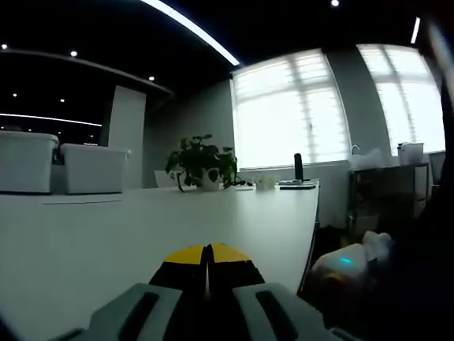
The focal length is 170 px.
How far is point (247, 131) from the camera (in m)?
2.392
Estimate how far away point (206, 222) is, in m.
0.273
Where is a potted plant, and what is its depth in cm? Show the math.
Position in the image: (199, 161)
Opposite edges: (166, 164), (235, 161)
Size in pixels = sqrt((235 - 166)^2 + (164 - 161)^2) = 69 px
Physical size: about 40.2 cm
Distance from the camera = focal length * physical size / size in pixels = 170 * 40.2 / 69 = 99.0 cm
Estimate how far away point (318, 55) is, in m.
1.677
